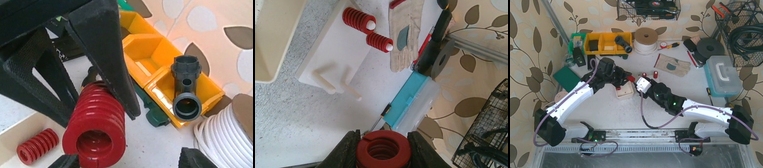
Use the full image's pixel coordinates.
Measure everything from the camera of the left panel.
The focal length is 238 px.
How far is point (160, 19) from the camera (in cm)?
68.0
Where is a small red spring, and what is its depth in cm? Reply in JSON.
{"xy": [37, 146], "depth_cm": 32.4}
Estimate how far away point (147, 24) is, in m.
0.694
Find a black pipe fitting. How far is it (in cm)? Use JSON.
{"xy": [186, 95], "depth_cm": 46.3}
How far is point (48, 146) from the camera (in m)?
0.338
